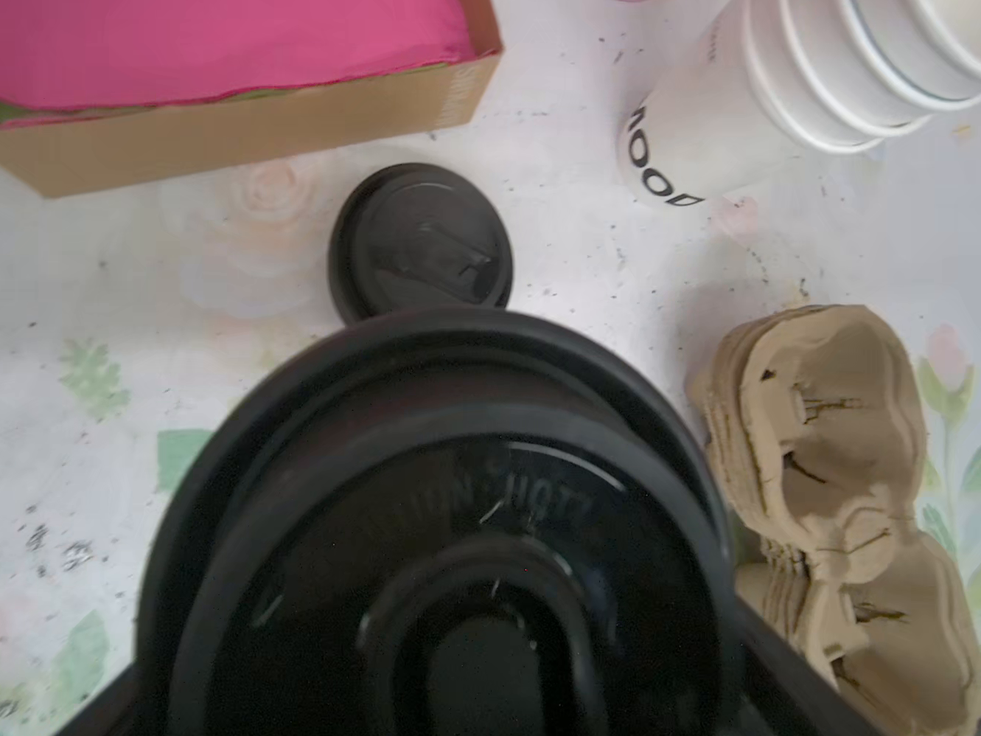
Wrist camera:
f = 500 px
Q1. By how much should the gripper move forward to bring its tips level with the white paper cup located at x=857, y=74?
a. 0.281 m b. 0.415 m c. 0.129 m d. 0.191 m
A1. c.

Q2. If the gripper moves 0.06 m in the direction it points, is it still short of the cardboard box located at x=164, y=142, or not?
a. Yes b. No
A2. a.

Q3. is the round black lid located at x=420, y=246 on the gripper's right side
a. Yes b. No
A3. b.

Q4. Approach-axis distance from fingertips to the round black lid located at x=420, y=246, please.
a. 0.107 m b. 0.154 m c. 0.322 m d. 0.223 m
A4. b.

Q5. what's the in-plane offset to the white paper cup located at x=857, y=74 from the tool tip's line
a. right by 0.135 m, down by 0.084 m b. left by 0.135 m, down by 0.084 m c. left by 0.135 m, up by 0.084 m d. right by 0.135 m, up by 0.084 m
A5. d.

